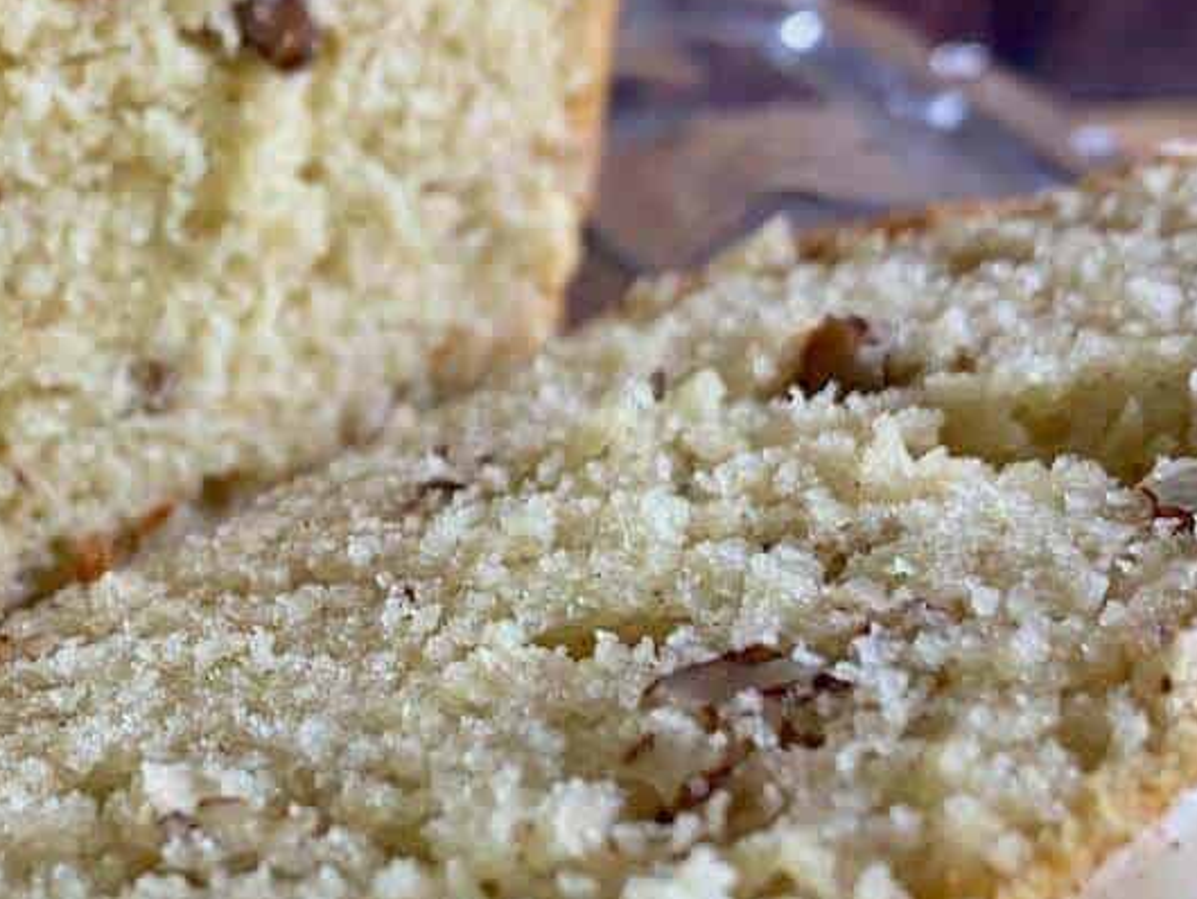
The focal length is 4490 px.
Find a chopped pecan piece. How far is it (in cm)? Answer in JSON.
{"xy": [737, 678], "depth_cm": 26.2}
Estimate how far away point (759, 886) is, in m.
0.243
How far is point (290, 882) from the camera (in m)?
0.255
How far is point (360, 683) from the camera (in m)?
0.278
